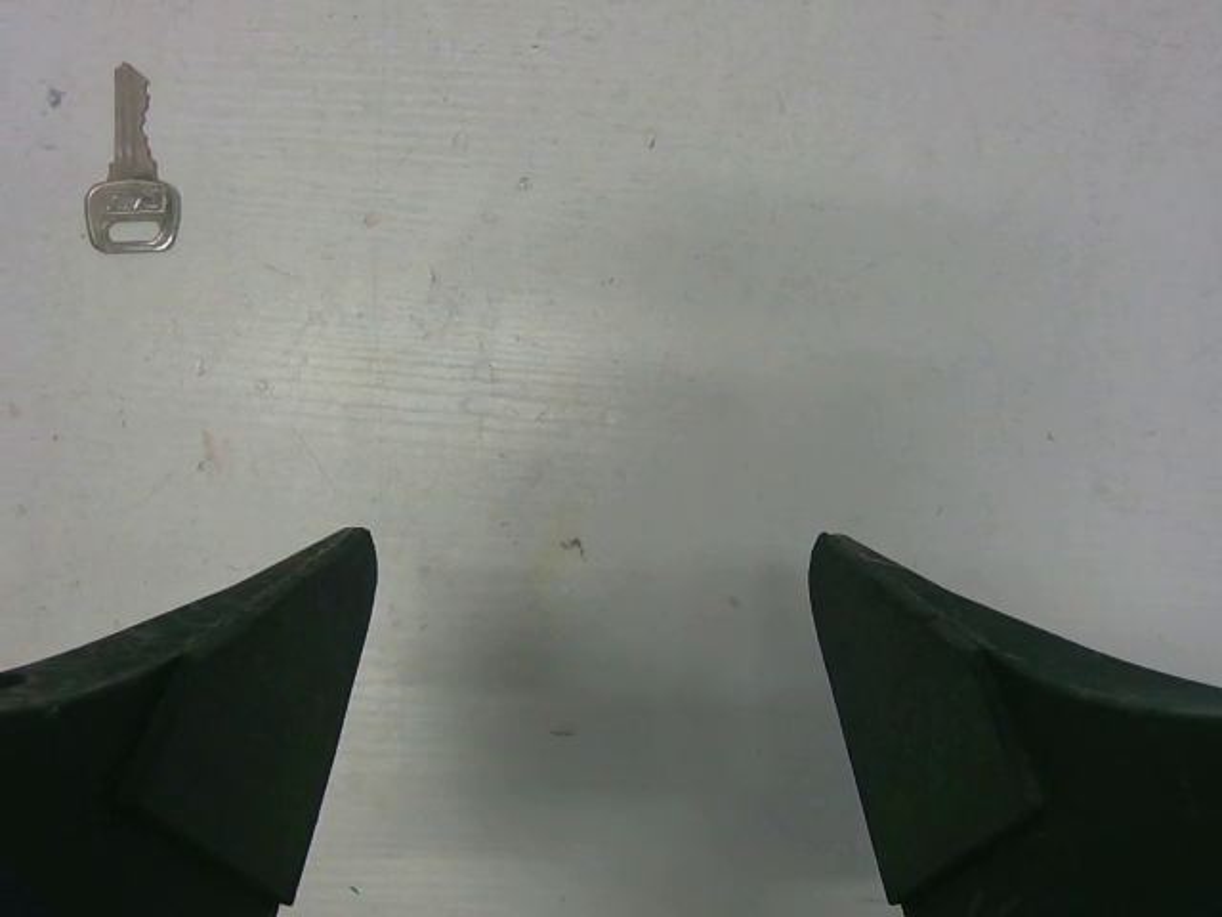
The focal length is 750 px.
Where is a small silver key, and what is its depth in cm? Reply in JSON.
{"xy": [134, 195], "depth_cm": 20.5}
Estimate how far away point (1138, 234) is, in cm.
21.4
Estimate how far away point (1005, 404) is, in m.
0.209
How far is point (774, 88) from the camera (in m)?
0.213
